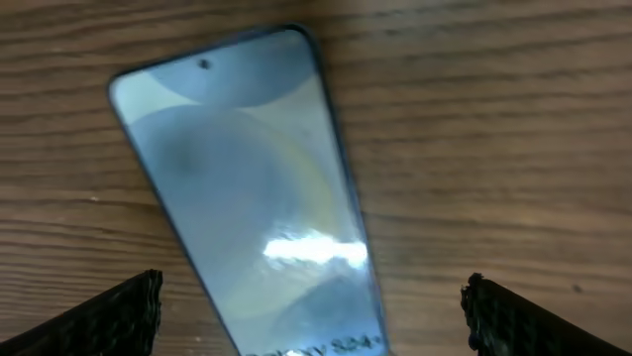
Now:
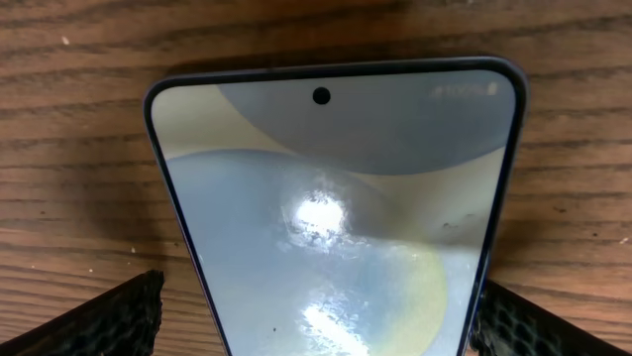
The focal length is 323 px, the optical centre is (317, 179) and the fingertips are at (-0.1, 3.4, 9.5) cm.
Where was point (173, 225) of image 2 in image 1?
[134, 177]
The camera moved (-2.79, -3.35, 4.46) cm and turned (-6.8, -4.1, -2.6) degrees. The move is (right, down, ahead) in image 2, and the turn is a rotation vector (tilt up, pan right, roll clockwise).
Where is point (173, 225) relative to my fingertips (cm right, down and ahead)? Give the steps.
Match in image 1: (134, 177)
Lens distortion: small
Corrected for the turn = (134, 177) rotated by (6.8, 4.1, 2.6) degrees = (163, 132)
Parallax in y = 132 - 225 = -93 px
Pixels from centre = 132 - 179 = -47 px
Depth = (focal length × move down - pixels from centre × move ahead) / parallax = (323 × (-3.35) - (-47) × 4.46) / (-93) = (-1082.05 - (-209.62)) / (-93) = -872.43 / (-93) = 9.4 cm
Right of the camera = (x - centre x) × depth / focal length = (173 - 317) × 9.4 / 323 = -4.2 cm
Down from the camera = (y - centre y) × depth / focal length = (225 - 179) × 9.4 / 323 = 1.3 cm
From the fingertips = (right, down, depth) - fingertips = (-4.2, 1.3, 9.4) - (-0.1, 3.4, 9.5) = (-4.1, -2.1, -0.1) cm
If I closed now, would that point be between the fingertips? no
